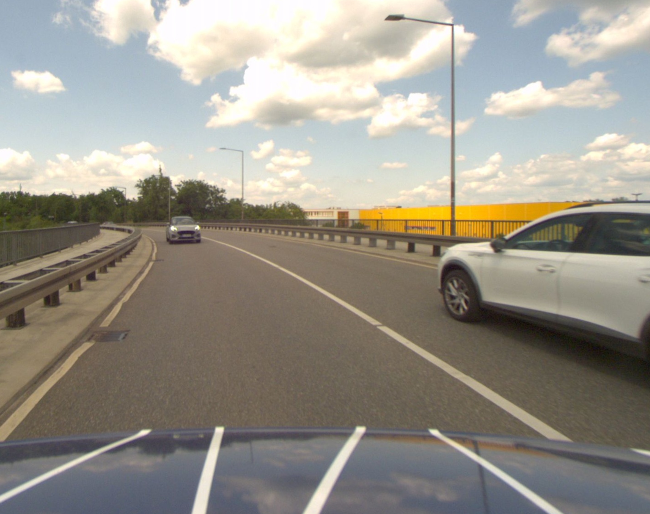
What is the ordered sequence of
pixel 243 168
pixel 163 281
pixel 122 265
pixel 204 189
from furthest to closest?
pixel 204 189, pixel 243 168, pixel 122 265, pixel 163 281

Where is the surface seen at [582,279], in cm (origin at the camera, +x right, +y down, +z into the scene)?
(222, 17, 448)

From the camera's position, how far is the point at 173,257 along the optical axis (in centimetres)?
1561

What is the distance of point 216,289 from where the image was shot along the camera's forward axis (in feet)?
29.7

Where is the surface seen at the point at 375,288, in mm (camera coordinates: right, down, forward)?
(967, 637, 9420)

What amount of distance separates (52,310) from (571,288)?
21.6 feet

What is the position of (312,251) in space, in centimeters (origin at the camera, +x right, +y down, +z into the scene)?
(-62, -21, 1751)

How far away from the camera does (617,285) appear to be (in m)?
4.17

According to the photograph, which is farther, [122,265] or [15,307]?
[122,265]

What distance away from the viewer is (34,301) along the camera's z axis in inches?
187

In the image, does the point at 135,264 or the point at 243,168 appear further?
the point at 243,168

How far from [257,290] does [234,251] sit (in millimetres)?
9461

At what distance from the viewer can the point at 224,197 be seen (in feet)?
238

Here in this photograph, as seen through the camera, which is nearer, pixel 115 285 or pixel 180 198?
pixel 115 285

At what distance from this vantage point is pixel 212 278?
10.7 metres

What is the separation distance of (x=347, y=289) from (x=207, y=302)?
3.06m

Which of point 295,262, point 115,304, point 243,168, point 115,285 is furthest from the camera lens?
point 243,168

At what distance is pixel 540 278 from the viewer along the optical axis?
16.1ft

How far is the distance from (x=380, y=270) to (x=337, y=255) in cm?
381

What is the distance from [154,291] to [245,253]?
826 centimetres

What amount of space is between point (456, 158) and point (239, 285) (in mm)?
11120

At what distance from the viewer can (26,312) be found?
445 centimetres

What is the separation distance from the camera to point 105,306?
22.9 feet
